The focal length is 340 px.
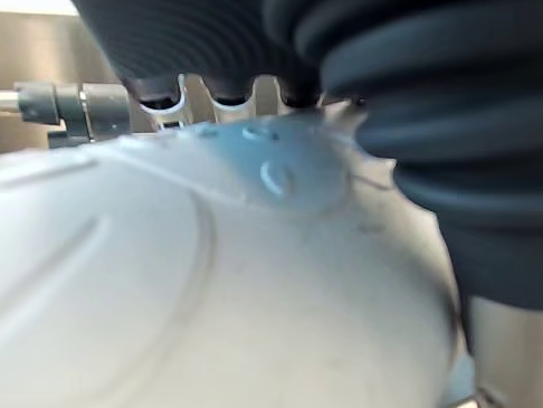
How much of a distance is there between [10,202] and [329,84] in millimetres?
57

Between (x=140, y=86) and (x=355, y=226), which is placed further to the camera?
(x=140, y=86)

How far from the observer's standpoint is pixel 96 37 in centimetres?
7.6

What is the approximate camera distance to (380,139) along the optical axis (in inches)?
2.30

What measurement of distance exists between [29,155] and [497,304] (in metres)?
0.092

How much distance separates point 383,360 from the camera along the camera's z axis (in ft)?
0.198

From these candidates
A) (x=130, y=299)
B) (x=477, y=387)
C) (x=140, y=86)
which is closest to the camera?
(x=130, y=299)

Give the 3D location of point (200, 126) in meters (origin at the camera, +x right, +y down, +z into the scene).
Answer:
(-0.016, -0.017, 0.078)

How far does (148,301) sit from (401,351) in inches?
1.86

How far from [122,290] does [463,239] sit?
2.33 inches

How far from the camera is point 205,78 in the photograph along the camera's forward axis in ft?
0.284

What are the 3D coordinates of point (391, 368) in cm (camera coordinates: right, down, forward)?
(2.3, 3.1, 6.1)

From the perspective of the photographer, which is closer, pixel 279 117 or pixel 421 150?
pixel 421 150

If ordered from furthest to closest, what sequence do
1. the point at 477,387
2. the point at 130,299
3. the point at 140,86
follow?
the point at 140,86, the point at 477,387, the point at 130,299

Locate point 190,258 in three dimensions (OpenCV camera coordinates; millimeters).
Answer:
(-14, 10, 58)

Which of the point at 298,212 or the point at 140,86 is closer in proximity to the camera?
the point at 298,212

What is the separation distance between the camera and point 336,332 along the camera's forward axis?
2.33 inches

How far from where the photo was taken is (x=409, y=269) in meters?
0.069

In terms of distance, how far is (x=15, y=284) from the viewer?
5.1cm

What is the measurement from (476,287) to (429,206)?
0.019 m

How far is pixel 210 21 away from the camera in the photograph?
69 millimetres

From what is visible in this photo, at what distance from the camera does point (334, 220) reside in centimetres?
6.8

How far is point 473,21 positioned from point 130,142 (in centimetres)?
6.4
